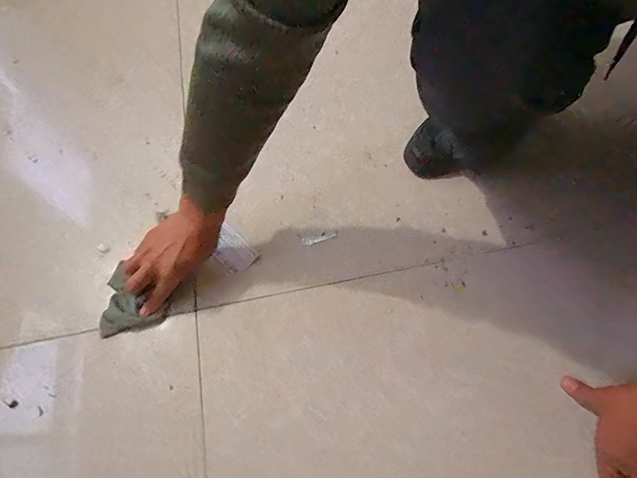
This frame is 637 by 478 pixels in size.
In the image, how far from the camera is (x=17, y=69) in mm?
846

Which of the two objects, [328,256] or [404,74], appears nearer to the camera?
[328,256]

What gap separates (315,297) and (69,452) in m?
0.372

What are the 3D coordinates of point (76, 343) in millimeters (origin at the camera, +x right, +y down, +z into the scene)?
(-342, 147, 542)

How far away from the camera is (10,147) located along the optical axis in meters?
0.699

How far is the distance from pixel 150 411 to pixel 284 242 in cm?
29.7

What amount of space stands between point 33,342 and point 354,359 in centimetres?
45.4

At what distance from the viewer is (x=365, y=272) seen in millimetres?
580

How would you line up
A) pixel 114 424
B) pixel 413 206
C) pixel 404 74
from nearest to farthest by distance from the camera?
pixel 114 424 → pixel 413 206 → pixel 404 74

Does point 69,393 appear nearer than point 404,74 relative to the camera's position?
Yes

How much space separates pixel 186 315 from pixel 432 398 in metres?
0.364

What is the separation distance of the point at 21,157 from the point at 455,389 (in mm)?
812

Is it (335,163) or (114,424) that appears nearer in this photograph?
(114,424)

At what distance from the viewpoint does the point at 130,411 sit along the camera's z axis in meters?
0.509

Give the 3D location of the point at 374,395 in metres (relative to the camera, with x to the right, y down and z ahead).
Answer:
(0.076, 0.212, 0.521)

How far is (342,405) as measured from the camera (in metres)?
0.511

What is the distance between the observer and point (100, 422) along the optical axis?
505 millimetres

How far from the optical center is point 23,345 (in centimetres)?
54.2

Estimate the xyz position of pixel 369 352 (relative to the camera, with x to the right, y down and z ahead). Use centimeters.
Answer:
(7.2, 15.9, 54.0)

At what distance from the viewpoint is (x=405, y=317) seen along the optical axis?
0.559 meters

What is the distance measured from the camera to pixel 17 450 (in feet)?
1.600

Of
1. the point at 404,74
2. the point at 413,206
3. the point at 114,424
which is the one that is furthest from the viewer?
the point at 404,74

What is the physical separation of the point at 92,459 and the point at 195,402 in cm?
14.1
